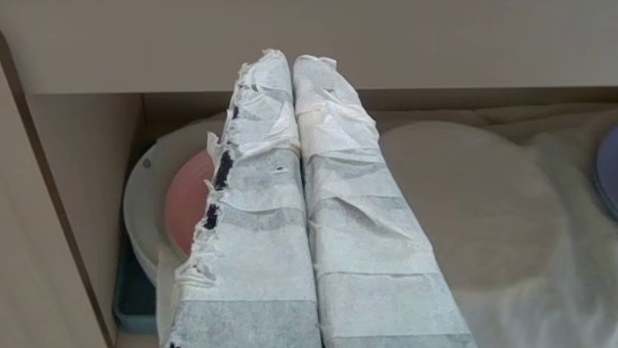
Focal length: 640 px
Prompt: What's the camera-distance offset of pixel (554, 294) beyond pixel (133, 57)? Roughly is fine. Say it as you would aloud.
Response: Thirty-five centimetres

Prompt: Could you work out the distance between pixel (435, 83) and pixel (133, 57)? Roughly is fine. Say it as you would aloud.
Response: Twenty centimetres

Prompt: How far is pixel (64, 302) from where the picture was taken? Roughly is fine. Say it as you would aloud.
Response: Fifty-five centimetres

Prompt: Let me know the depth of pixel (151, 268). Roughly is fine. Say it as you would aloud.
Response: Sixty-eight centimetres

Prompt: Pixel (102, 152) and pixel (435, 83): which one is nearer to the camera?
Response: Pixel (435, 83)

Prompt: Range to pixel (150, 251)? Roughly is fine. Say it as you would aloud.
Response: Sixty-nine centimetres

